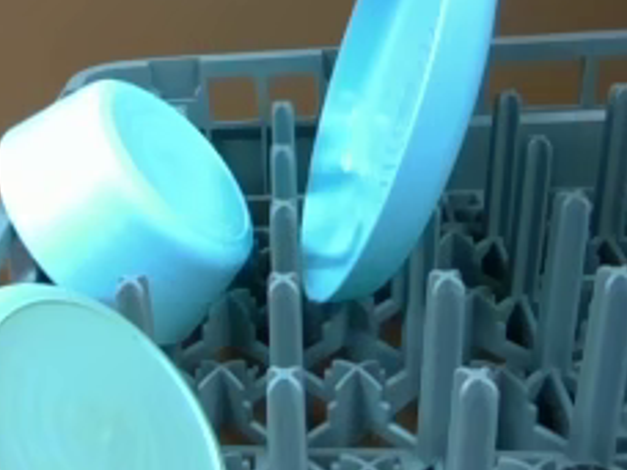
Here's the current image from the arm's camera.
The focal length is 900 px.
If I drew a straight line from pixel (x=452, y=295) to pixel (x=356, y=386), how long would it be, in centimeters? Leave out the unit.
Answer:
7.2
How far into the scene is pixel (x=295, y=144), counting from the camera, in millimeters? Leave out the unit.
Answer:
502
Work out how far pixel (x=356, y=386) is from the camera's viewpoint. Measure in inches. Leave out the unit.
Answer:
14.2
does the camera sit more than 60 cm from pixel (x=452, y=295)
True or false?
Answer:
false
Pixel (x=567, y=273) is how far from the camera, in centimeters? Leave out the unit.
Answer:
37.6
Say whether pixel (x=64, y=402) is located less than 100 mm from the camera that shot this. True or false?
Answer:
false
